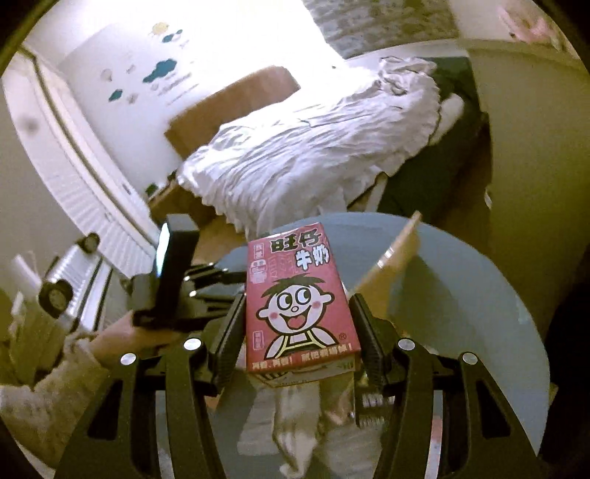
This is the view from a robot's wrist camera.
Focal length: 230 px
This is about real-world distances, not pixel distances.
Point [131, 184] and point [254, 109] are 1.5 meters apart.
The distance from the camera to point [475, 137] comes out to 0.8 meters.
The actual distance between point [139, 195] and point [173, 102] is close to 1.0 meters.
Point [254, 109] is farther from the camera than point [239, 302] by 2.0 meters.
